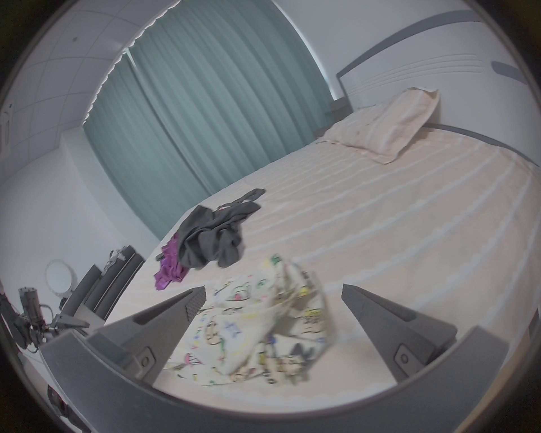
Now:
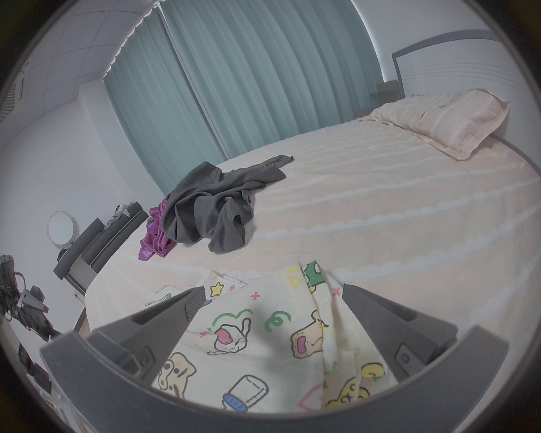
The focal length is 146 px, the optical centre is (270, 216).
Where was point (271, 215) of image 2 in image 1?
[254, 236]
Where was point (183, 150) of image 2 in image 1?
[168, 191]
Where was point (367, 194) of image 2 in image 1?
[311, 210]
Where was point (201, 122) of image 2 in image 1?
[181, 163]
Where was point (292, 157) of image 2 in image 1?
[263, 189]
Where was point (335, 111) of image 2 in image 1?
[297, 135]
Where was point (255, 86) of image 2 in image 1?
[224, 125]
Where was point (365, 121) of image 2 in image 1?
[319, 144]
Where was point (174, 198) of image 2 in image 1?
[183, 236]
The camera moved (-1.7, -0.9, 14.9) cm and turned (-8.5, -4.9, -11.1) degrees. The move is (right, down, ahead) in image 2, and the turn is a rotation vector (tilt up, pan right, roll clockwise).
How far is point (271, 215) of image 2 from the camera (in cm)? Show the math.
Same point in image 1: (254, 236)
Lens distortion: small
With the camera's turn undone = (254, 236) rotated by (8.5, 4.9, 11.1) degrees = (265, 212)
Parallax in x = 265 - 271 = -6 px, too small to triangulate
Depth: about 28.4 cm
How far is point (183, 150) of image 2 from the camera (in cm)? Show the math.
Same point in image 1: (168, 191)
Lens distortion: too large to triangulate
Depth: about 161.9 cm
